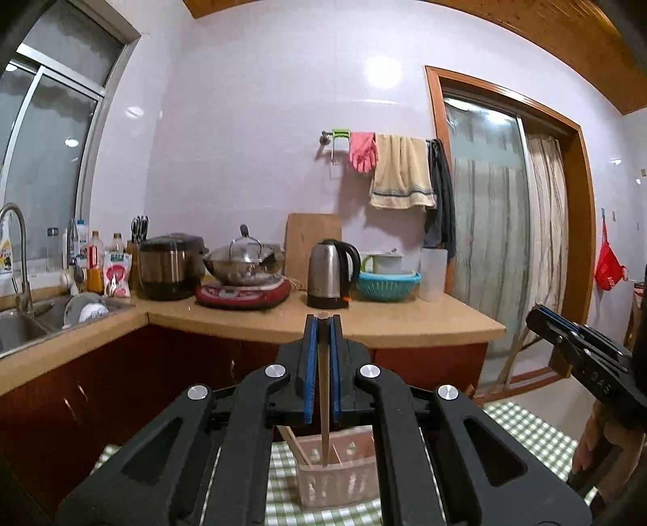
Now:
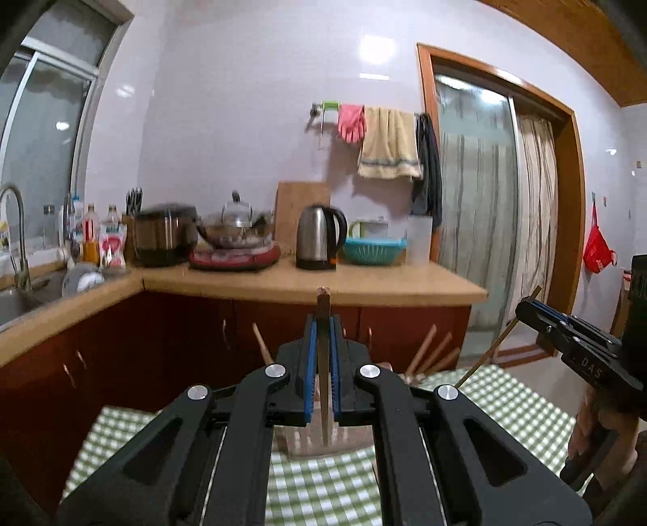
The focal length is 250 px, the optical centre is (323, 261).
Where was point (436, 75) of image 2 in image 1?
[444, 98]
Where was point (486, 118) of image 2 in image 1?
[495, 140]
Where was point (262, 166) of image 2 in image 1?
[271, 196]
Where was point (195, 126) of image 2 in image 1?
[203, 152]
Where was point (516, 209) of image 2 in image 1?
[527, 233]
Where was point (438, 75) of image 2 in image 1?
[446, 97]
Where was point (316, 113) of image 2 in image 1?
[326, 141]
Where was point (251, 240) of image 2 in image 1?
[260, 276]
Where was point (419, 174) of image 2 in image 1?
[433, 204]
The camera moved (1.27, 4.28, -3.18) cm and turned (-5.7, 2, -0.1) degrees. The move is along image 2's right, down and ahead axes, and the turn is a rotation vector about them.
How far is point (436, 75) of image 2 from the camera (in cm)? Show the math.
In image 1: (444, 98)
Lens distortion: too large to triangulate
Depth ≈ 121.3 cm
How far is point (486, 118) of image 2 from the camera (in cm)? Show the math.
In image 1: (495, 140)
Lens distortion: too large to triangulate
Depth ≈ 128.4 cm
